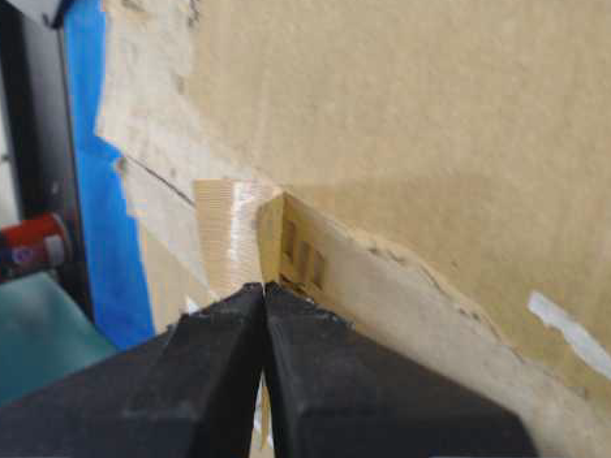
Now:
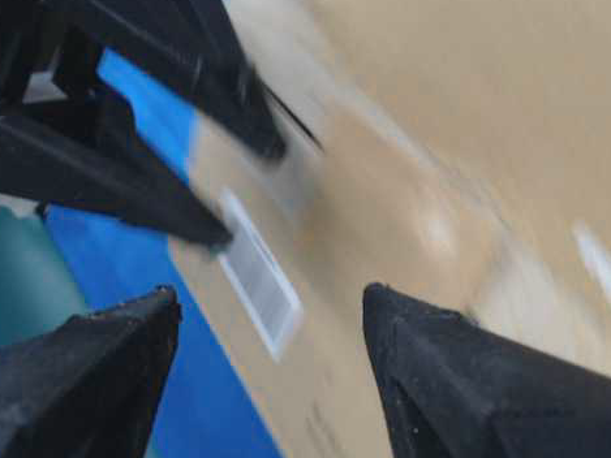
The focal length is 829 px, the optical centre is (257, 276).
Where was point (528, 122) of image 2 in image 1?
[408, 158]
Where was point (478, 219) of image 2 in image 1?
[404, 290]
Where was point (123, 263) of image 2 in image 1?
hidden
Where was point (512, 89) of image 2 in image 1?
[375, 119]
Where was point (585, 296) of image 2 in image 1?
[559, 371]
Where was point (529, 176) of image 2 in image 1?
[436, 225]
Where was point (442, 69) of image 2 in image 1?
[297, 116]
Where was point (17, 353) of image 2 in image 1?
on the gripper
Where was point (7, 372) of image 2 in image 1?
on the gripper
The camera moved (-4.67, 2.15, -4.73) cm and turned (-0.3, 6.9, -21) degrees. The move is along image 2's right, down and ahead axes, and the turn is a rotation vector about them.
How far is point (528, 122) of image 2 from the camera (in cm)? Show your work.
In image 1: (408, 158)
Lens distortion: small
Without the rotation = (408, 158) rotated by (0.3, -6.9, 21) degrees = (341, 199)
Disparity in x = 341 - 528 = -187 px
Pixels from centre = 341 - 257 = 84 px
Depth = (focal length · move right - pixels from centre · move ahead) / disparity = (829 · (-4.67) - 84 · (-4.73)) / (-187) = (-3871.43 - (-397.32)) / (-187) = -3474.11 / (-187) = 18.6 cm
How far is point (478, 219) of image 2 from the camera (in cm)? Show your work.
In image 1: (404, 290)
Lens distortion: small
Without the rotation = (404, 290) rotated by (0.3, -6.9, 21) degrees = (291, 319)
Disparity in x = 291 - 478 = -187 px
Pixels from centre = 291 - 257 = 34 px
Depth = (focal length · move right - pixels from centre · move ahead) / disparity = (829 · (-4.67) - 34 · (-4.73)) / (-187) = (-3871.43 - (-160.82)) / (-187) = -3710.61 / (-187) = 19.8 cm
